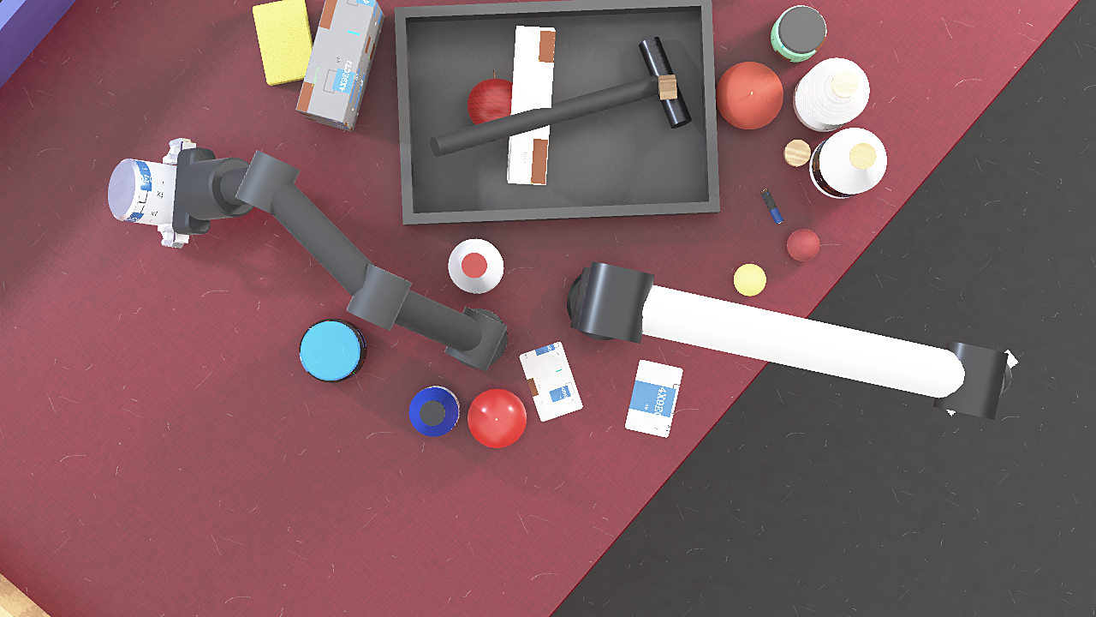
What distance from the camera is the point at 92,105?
13.576ft

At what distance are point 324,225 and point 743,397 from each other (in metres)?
1.169

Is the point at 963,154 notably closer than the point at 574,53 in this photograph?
No

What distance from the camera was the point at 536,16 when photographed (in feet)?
13.529

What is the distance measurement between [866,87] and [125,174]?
2.889 ft

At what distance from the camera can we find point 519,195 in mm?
4135

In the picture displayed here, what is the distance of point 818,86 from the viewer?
154.36 inches

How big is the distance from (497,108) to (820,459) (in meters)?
1.012

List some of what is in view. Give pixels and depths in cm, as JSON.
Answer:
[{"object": "battery", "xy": [771, 206], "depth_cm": 412.7}, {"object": "card", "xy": [550, 381], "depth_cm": 413.7}]

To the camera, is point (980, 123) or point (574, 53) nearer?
point (574, 53)

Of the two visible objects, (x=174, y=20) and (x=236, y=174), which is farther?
(x=174, y=20)

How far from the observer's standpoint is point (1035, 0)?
13.577ft

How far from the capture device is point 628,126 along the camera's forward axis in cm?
413.5

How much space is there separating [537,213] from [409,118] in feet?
0.628

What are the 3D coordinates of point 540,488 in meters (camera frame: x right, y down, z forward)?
(-0.009, 0.219, 4.137)

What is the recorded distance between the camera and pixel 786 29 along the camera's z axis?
13.191 feet

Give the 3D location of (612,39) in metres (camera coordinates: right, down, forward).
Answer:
(0.079, -0.327, 4.135)

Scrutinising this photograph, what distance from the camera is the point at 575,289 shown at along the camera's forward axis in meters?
4.103
